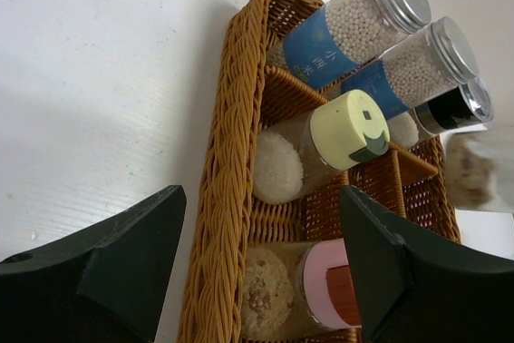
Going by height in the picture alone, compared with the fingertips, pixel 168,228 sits lower.
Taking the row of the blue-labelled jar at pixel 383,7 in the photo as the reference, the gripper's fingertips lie below it.
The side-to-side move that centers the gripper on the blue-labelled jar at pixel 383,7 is 3.3 inches to the right.
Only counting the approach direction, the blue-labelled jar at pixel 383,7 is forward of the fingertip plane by 6.0 inches.
